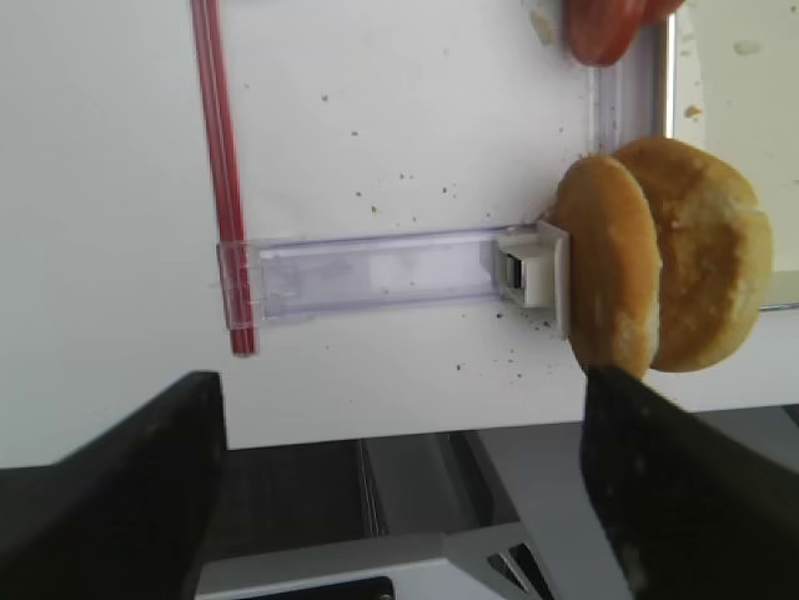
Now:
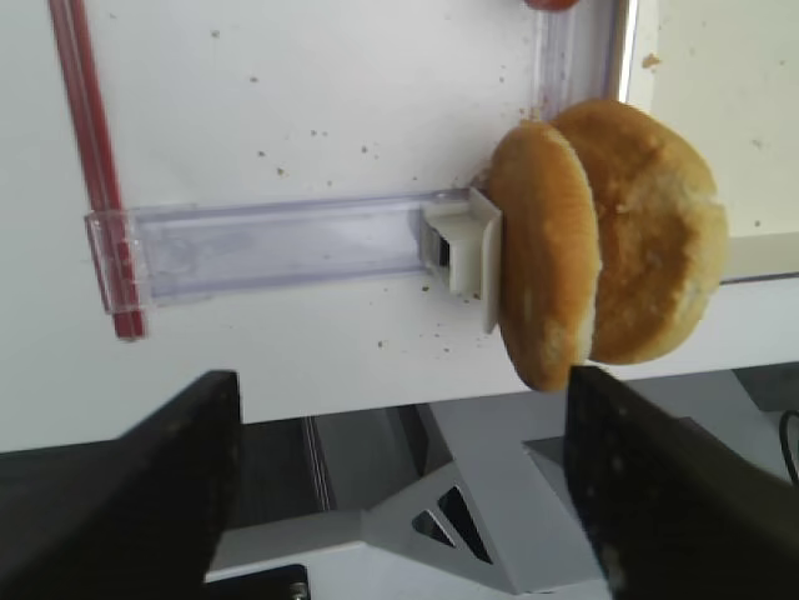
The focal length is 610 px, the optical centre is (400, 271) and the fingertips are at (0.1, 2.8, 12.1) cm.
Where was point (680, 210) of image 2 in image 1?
[728, 219]
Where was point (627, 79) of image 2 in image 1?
[671, 123]
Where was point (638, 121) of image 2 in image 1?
[683, 150]
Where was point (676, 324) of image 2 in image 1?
[734, 321]
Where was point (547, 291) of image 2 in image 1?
[615, 288]
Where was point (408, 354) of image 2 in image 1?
[484, 378]
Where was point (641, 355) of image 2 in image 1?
[705, 358]
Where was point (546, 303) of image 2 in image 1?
[615, 298]
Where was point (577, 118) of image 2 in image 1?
[630, 152]
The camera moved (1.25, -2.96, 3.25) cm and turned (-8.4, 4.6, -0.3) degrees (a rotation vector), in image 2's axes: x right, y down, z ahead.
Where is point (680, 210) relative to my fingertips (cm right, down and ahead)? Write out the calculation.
Match in image 1: (728, 219)
Lens distortion: small
Without the rotation = (728, 219) rotated by (8.4, -4.6, 0.3) degrees = (674, 133)
Disparity in y = 133 - 210 = -77 px
Pixels from centre = 133 - 271 = -138 px
Depth = (focal length * move down - pixels from centre * move ahead) / disparity = (610 * (-2.96) - (-138) * 3.25) / (-77) = (-1805.6 - (-448.5)) / (-77) = -1357.1 / (-77) = 17.6 cm
Right of the camera = (x - centre x) * depth / focal length = (680 - 400) * 17.6 / 610 = 8.1 cm
Down from the camera = (y - centre y) * depth / focal length = (210 - 271) * 17.6 / 610 = -1.8 cm
From the fingertips = (right, down, depth) - fingertips = (8.1, -1.8, 17.6) - (0.1, 2.8, 12.1) = (8.0, -4.6, 5.5) cm
Between the fingers? no
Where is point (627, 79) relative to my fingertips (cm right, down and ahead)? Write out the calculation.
Match in image 1: (671, 123)
Lens distortion: small
Without the rotation = (671, 123) rotated by (8.4, -4.6, 0.3) degrees = (626, 32)
Disparity in y = 32 - 79 = -47 px
Pixels from centre = 32 - 271 = -239 px
Depth = (focal length * move down - pixels from centre * move ahead) / disparity = (610 * (-2.96) - (-239) * 3.25) / (-47) = (-1805.6 - (-776.75)) / (-47) = -1028.85 / (-47) = 21.9 cm
Right of the camera: about 8.0 cm
Down from the camera: about -6.8 cm
From the fingertips = (right, down, depth) - fingertips = (8.0, -6.8, 21.9) - (0.1, 2.8, 12.1) = (7.9, -9.6, 9.8) cm
Between the fingers? no
